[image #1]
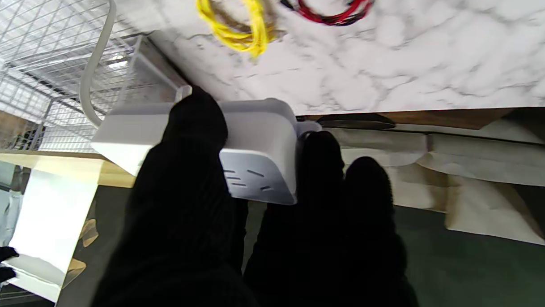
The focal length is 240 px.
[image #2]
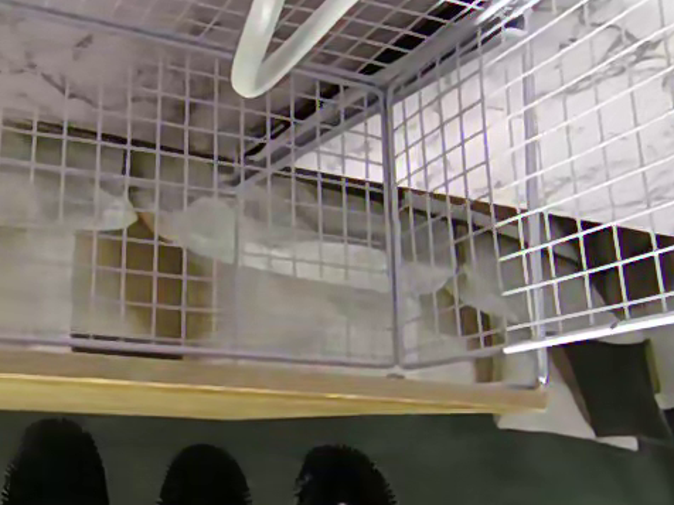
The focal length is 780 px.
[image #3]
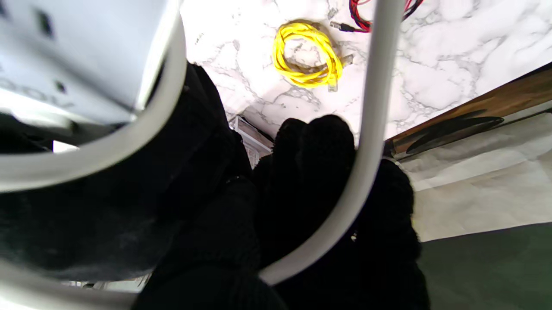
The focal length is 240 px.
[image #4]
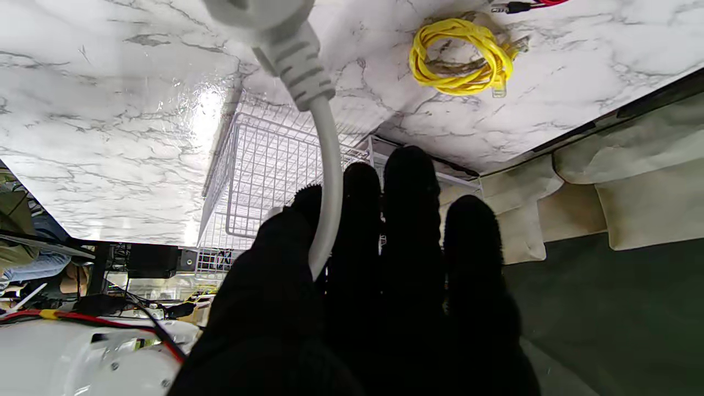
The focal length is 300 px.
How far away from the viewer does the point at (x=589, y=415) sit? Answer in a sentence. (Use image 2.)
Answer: Measured from the camera, the point at (x=589, y=415) is 1138 mm away.
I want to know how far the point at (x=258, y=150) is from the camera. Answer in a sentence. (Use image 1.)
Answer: The point at (x=258, y=150) has a depth from the camera of 100 mm.
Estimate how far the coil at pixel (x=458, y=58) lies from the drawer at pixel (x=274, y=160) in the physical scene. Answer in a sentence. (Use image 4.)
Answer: The Euclidean distance from the drawer at pixel (x=274, y=160) to the coil at pixel (x=458, y=58) measures 290 mm.
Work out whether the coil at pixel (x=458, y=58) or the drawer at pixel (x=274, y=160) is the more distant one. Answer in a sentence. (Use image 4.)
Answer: Comparing how far the coil at pixel (x=458, y=58) and the drawer at pixel (x=274, y=160) are from the camera, the farther is the drawer.
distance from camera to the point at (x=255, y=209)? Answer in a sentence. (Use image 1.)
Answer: Measured from the camera, the point at (x=255, y=209) is 755 mm away.
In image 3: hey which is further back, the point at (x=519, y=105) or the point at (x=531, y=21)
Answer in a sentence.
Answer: Comparing the point at (x=531, y=21) and the point at (x=519, y=105), the more distant object is the point at (x=519, y=105).
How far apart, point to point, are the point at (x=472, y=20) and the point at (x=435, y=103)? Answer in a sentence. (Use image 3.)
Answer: distance from the point at (x=472, y=20) to the point at (x=435, y=103) is roughly 138 mm
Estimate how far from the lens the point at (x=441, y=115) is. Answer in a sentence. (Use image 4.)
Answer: The range from the camera to the point at (x=441, y=115) is 385 mm.
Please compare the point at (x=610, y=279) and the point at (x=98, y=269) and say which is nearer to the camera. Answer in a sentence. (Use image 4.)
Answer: Between the point at (x=98, y=269) and the point at (x=610, y=279), the nearer to the camera turns out to be the point at (x=610, y=279).
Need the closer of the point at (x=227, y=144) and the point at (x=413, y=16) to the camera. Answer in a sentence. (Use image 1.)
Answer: The point at (x=227, y=144) and the point at (x=413, y=16) differ in depth, and the closer of them is the point at (x=227, y=144).
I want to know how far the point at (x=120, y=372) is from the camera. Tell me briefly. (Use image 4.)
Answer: The point at (x=120, y=372) is at a depth of 239 mm.
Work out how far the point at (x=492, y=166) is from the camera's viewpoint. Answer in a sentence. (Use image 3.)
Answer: The camera sees the point at (x=492, y=166) at a depth of 574 mm.
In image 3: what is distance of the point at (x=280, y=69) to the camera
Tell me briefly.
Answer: The camera depth at the point at (x=280, y=69) is 319 mm.
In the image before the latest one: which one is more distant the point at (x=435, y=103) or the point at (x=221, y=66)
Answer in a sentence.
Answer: Of the point at (x=435, y=103) and the point at (x=221, y=66), the more distant from the viewpoint is the point at (x=435, y=103).
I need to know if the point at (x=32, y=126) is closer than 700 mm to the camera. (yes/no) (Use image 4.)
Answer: yes
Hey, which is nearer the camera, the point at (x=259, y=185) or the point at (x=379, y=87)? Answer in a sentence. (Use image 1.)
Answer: Comparing the point at (x=259, y=185) and the point at (x=379, y=87), the smaller distance from the camera belongs to the point at (x=259, y=185).
